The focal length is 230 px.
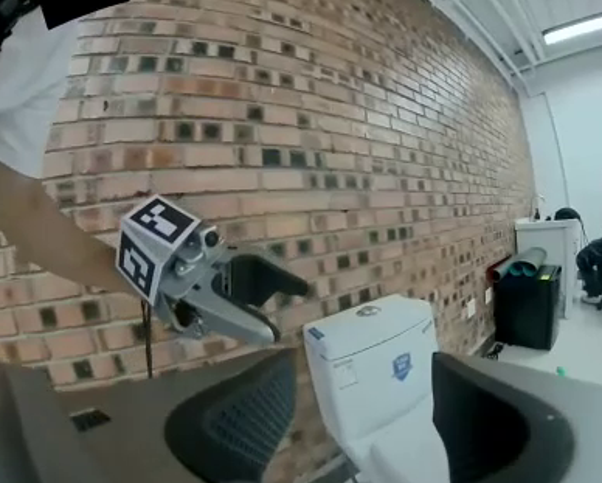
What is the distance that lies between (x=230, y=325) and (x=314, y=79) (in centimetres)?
74.0

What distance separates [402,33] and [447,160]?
0.709 m

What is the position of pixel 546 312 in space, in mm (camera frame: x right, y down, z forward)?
(1400, 448, 860)

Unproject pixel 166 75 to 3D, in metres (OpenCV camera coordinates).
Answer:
(-0.351, -0.395, 0.490)

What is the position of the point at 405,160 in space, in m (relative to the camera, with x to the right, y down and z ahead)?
(0.401, -0.323, 0.824)

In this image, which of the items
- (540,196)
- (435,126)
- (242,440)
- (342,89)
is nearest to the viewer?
(242,440)

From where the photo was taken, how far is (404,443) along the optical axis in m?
0.398

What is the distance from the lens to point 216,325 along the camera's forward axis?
211 mm

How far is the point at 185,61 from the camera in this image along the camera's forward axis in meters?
0.504

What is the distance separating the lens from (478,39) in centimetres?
131.9

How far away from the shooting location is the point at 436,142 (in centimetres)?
92.3

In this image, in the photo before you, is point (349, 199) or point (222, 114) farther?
point (349, 199)

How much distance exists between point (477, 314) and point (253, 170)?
1.372 meters

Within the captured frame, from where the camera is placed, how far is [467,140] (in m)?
1.075

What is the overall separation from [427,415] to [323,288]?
1.468ft

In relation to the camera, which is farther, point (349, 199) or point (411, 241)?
point (411, 241)

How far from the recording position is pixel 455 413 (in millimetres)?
71

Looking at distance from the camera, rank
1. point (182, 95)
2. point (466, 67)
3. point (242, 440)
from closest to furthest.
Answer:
point (242, 440), point (182, 95), point (466, 67)

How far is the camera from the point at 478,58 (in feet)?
4.287

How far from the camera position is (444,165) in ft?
3.109

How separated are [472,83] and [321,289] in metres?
1.793

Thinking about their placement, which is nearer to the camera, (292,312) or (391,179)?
(292,312)

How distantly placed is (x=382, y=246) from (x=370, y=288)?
0.151 metres
